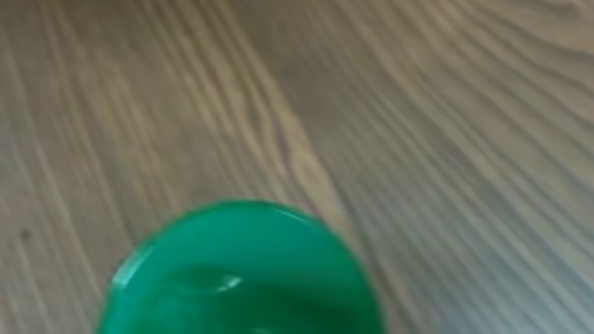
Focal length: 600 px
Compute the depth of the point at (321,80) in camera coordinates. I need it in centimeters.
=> That's 24.5 cm.
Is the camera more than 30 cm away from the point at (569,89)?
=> no
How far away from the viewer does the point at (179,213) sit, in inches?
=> Depth: 9.2 in.
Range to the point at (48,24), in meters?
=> It's 0.274 m away.
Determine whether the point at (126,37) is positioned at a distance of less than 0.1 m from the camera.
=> no
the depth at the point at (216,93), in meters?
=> Close to 0.250 m.
